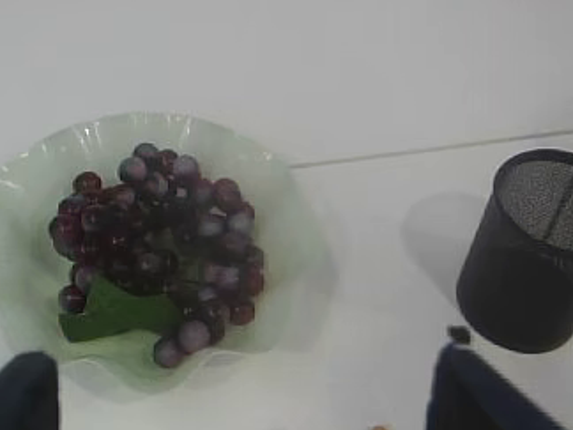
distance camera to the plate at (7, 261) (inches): 22
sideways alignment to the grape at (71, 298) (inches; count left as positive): 4
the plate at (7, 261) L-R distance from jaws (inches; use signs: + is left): 6
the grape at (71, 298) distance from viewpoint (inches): 21
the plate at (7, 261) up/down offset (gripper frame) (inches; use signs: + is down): 7
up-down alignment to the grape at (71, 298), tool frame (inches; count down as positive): 7
